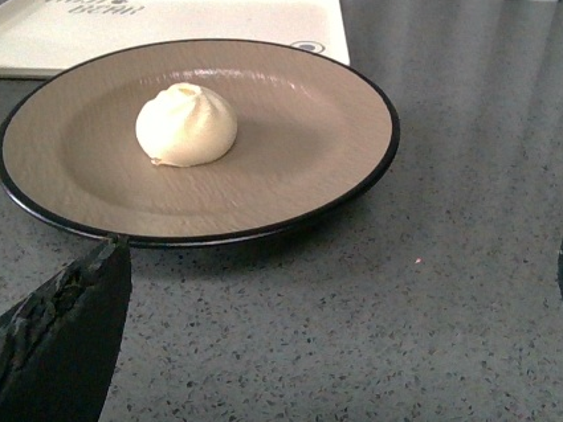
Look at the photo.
The Euclidean distance from the gripper fingertips to the plate @ [318, 127] is 232 mm.
